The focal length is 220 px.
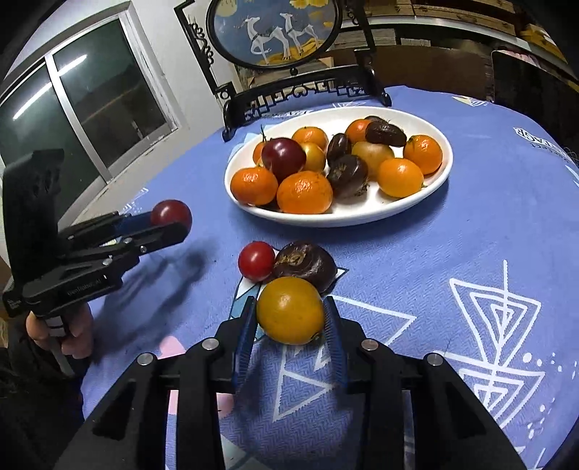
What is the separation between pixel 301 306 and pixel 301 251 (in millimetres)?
55

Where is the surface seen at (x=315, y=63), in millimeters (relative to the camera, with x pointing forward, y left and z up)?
(937, -137, 1029)

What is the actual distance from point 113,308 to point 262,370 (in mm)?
214

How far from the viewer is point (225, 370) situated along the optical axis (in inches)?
2.63

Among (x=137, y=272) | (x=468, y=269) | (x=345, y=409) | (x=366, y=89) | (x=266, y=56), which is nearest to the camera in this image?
(x=345, y=409)

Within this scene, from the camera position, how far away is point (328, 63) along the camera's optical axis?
90.1 centimetres

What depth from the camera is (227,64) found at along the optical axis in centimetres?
111.3

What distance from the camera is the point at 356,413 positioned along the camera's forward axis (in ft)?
0.300

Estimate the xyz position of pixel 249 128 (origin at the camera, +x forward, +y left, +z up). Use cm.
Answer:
(46.9, 9.7, 27.9)

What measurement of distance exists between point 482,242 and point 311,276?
0.464 feet

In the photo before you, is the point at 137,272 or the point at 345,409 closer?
the point at 345,409

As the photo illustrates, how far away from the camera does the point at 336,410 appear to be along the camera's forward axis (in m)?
0.096

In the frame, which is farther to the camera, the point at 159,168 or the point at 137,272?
the point at 159,168

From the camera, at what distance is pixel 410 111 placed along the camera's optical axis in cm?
33.0

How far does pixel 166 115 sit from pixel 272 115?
3.535ft

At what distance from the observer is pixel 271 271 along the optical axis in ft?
0.524

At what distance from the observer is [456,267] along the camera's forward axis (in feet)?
0.415
